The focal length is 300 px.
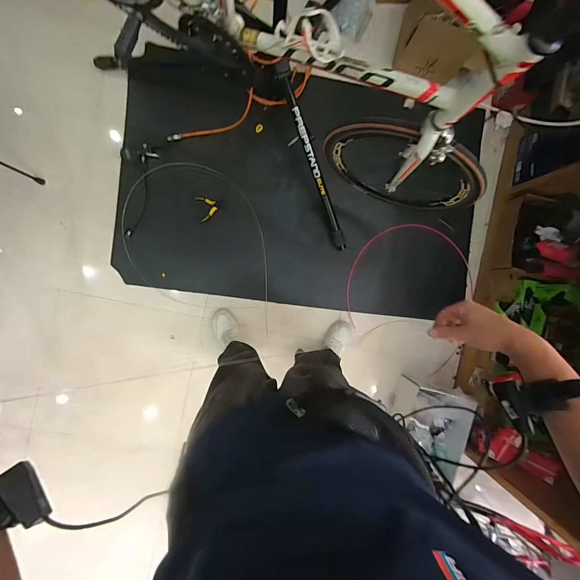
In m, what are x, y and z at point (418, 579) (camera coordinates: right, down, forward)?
(0.081, 0.183, 0.189)

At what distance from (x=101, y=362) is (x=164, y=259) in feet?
1.776

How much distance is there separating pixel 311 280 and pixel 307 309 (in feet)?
0.492

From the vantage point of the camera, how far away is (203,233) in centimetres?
131.8

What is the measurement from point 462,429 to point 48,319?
1.848m

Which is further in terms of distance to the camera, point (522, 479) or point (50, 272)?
point (50, 272)

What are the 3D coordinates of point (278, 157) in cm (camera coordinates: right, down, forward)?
(-5.1, -60.4, 136.1)

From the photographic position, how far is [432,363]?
1.418 metres

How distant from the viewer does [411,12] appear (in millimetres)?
1289

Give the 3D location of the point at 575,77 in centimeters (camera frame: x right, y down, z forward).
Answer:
(102.6, -76.4, 107.8)

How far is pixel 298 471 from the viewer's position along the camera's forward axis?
1.026 feet

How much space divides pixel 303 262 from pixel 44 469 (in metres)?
1.474

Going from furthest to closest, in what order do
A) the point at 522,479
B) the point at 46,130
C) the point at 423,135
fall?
the point at 46,130 > the point at 522,479 > the point at 423,135

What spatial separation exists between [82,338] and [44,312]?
18.6 cm

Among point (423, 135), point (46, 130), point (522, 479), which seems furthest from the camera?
point (46, 130)

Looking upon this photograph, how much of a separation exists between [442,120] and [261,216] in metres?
0.945

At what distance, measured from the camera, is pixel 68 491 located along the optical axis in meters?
1.345

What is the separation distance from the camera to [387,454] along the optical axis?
0.353m

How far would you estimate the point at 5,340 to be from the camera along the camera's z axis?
1.275 meters

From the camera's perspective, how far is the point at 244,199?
50.99 inches

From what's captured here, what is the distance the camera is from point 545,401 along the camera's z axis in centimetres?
38.0

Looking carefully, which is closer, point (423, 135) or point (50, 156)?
point (423, 135)
